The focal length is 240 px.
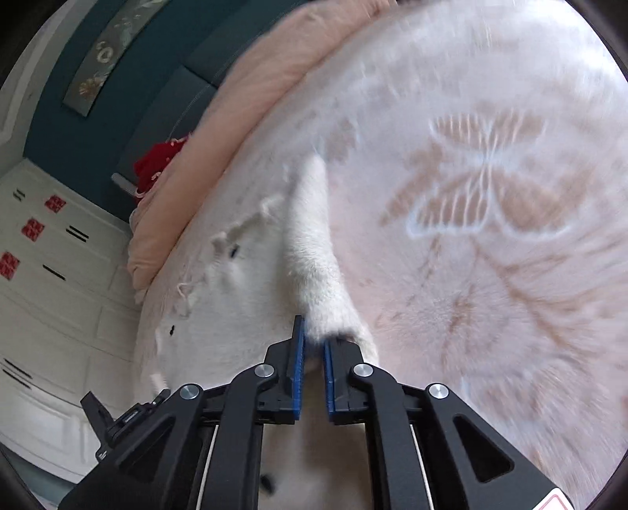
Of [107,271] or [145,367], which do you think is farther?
[107,271]

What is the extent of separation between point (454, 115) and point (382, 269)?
128 mm

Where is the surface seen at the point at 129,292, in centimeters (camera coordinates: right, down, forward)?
(-130.5, 20.2, 133.1)

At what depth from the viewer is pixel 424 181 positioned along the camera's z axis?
0.422 ft

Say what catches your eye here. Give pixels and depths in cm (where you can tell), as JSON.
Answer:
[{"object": "pale fleece blanket", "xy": [491, 196], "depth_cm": 9.4}, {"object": "white wardrobe", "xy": [51, 275]}]

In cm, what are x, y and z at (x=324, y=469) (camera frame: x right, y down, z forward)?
(0.4, 10.2, 8.9)

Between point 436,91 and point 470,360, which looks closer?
point 470,360

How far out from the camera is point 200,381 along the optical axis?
213 mm

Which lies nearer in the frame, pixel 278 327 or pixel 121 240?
pixel 278 327

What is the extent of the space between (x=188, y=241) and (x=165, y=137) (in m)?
1.180

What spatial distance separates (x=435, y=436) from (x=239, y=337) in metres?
0.176

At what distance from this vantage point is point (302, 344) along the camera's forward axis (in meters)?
0.094

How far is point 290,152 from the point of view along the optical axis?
30.7cm

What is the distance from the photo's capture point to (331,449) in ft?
0.306

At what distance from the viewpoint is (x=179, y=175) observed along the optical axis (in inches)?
26.31

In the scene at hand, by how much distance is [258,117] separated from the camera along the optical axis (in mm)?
654

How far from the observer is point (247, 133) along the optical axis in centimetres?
66.7

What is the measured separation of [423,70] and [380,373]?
289 mm
